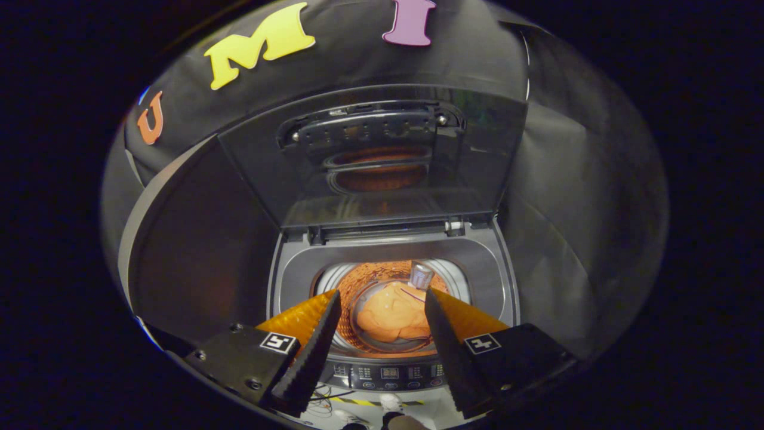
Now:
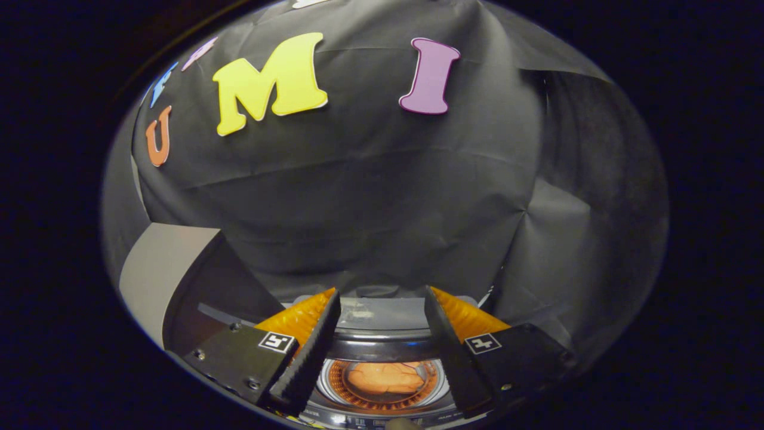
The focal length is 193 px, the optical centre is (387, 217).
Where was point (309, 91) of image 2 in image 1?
[297, 38]
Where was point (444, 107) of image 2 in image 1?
[427, 41]
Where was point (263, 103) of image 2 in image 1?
[255, 55]
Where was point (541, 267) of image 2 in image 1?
[544, 183]
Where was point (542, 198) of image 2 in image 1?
[537, 116]
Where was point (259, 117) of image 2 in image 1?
[251, 65]
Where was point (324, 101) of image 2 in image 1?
[313, 42]
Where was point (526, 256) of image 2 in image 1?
[527, 172]
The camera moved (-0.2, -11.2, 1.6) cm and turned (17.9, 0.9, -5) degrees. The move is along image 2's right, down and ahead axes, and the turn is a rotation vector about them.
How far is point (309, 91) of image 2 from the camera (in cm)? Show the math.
In image 1: (297, 38)
Lens distortion: too large to triangulate
Estimated depth ~ 34.3 cm
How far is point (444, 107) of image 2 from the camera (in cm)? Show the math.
In image 1: (427, 41)
Lens distortion: too large to triangulate
Estimated depth ~ 42.1 cm
